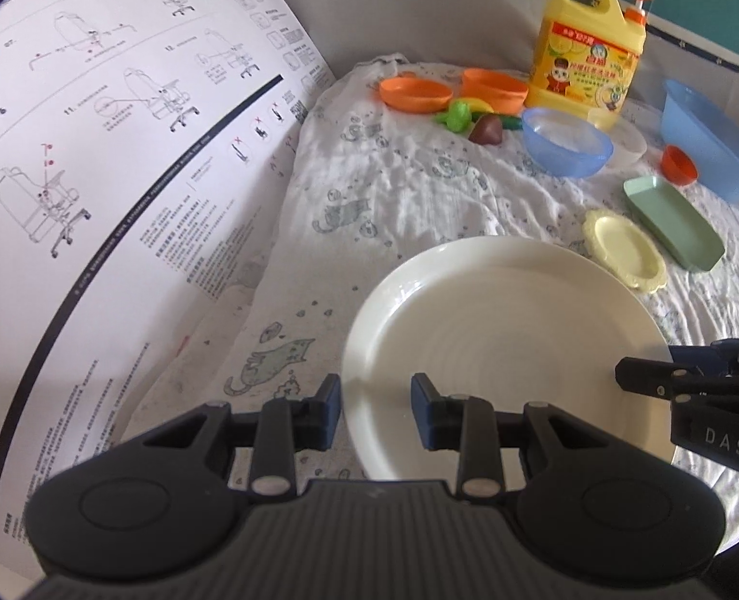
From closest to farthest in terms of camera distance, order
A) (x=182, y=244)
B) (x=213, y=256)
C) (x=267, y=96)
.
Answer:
(x=182, y=244)
(x=213, y=256)
(x=267, y=96)

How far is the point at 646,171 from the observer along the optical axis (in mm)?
358

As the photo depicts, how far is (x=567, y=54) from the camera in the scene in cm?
33.5

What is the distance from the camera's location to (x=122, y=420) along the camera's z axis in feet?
0.617

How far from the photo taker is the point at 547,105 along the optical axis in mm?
403

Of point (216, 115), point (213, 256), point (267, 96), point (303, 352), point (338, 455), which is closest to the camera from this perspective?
point (338, 455)

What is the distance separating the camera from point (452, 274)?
7.97 inches

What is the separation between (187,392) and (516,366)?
0.200 meters

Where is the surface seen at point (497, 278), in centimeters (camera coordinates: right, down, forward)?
(7.5, -1.2, 20.0)

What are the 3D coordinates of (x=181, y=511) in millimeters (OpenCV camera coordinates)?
(-33, 37, 49)

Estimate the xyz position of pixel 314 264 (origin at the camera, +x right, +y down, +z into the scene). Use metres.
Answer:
(-0.039, -0.025, 0.252)

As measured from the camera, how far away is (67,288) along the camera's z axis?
172 mm

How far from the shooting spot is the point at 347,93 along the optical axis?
0.420 m

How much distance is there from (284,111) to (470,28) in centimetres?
36.2

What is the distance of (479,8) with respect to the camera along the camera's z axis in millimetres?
424

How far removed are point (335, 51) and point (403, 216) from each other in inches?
18.70

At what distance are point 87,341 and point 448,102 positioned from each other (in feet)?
1.416

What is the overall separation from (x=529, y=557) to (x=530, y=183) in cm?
33.1

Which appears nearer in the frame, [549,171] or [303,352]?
[303,352]

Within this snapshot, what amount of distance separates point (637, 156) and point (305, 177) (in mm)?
403

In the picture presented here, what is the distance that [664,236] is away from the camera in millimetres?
265

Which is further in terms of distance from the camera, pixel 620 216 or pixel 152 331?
pixel 620 216

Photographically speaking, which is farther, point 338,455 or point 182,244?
point 182,244
